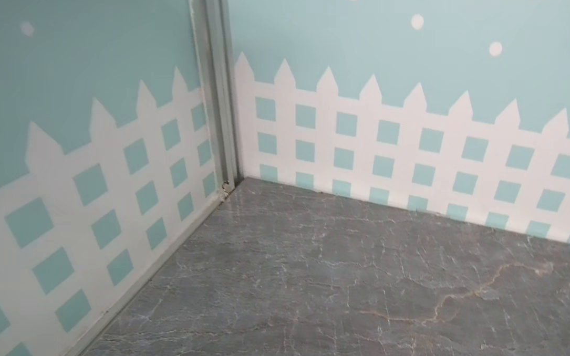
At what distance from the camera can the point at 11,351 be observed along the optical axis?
34.0 cm

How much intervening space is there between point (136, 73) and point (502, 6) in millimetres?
406

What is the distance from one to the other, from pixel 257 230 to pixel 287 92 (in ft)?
0.620

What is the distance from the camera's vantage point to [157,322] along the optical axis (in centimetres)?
35.0

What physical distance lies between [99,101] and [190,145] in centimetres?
15.2

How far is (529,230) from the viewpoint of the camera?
17.93 inches

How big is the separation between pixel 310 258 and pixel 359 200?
0.136 meters

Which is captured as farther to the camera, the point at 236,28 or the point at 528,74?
the point at 236,28

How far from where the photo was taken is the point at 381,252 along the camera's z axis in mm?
415

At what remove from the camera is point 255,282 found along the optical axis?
0.385 m

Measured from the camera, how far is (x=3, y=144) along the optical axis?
319mm

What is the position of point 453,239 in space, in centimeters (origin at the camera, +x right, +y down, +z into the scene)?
(22.3, 7.5, 42.7)

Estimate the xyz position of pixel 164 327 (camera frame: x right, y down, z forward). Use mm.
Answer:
(-108, 131, 345)

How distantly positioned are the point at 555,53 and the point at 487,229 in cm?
21.7

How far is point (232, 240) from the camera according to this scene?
0.443 m

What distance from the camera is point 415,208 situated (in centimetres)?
51.5

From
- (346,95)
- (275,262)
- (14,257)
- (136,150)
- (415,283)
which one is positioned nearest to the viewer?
(14,257)

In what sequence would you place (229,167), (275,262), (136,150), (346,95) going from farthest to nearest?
1. (229,167)
2. (346,95)
3. (136,150)
4. (275,262)

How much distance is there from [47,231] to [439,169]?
44.5 centimetres

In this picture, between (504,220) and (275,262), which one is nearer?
(275,262)

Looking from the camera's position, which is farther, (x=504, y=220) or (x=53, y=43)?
(x=504, y=220)

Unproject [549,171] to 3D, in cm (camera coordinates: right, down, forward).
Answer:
(35.7, -1.0, 41.8)

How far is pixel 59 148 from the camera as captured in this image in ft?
1.176
